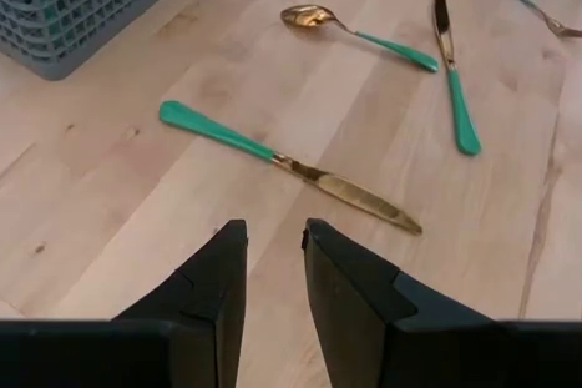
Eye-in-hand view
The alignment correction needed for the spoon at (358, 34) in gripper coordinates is 107 mm to the right and 45 mm up.
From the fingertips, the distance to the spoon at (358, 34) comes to 358 mm.
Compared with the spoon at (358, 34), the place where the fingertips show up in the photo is lower.
